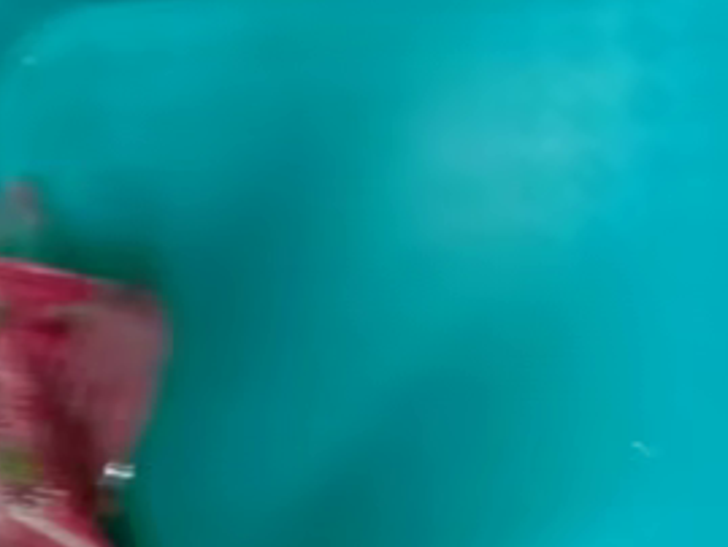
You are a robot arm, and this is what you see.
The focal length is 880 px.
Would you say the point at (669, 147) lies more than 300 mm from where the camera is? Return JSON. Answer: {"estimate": false}
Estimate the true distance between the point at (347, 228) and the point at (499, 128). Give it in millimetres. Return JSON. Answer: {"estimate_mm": 50}
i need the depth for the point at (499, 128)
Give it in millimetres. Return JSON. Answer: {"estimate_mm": 239}
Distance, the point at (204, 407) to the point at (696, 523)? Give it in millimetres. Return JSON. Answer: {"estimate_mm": 139}
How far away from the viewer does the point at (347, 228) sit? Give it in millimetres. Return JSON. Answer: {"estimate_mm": 240}
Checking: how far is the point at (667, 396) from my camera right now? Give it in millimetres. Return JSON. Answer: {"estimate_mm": 246}
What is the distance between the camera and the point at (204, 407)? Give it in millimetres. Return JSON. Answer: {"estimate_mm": 242}
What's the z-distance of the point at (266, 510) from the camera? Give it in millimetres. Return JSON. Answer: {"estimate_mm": 245}
